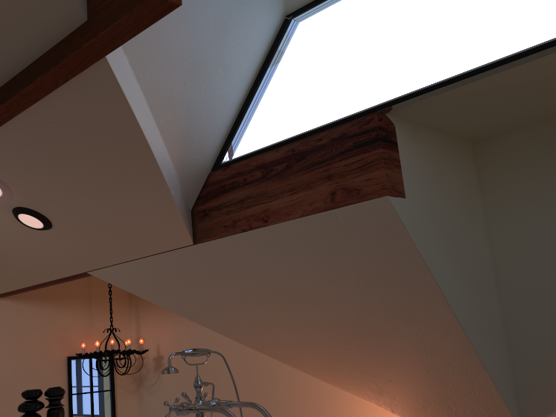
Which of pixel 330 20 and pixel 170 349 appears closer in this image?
pixel 330 20

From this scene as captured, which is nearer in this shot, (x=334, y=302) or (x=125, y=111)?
(x=125, y=111)

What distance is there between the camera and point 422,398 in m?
3.19

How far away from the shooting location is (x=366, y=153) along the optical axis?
2.74m

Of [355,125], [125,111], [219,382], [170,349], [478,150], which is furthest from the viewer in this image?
[170,349]

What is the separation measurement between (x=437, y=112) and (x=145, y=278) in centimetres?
194

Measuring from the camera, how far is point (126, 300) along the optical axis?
608cm

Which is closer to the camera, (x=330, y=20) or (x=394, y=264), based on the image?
(x=394, y=264)

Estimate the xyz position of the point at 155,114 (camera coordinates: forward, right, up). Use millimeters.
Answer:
(2907, -540, 416)

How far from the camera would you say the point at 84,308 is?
5739mm

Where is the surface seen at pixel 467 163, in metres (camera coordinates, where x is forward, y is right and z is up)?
(3.22, 0.91, 0.21)

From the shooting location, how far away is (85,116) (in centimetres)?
272

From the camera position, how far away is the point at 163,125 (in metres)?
2.98

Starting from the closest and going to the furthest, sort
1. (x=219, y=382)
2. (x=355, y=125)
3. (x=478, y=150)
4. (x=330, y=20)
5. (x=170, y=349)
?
(x=355, y=125) < (x=330, y=20) < (x=478, y=150) < (x=219, y=382) < (x=170, y=349)

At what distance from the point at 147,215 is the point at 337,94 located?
3.71ft

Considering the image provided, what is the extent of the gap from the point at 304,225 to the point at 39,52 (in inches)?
51.7

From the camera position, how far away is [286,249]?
3.09 metres

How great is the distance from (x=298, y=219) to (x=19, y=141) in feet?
4.40

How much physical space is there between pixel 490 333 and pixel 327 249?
0.82 meters

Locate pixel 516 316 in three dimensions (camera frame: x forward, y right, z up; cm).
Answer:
(305, 108, -49)

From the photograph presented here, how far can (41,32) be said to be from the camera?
7.63ft

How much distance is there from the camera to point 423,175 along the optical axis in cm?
288

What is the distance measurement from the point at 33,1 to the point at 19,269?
2671 mm
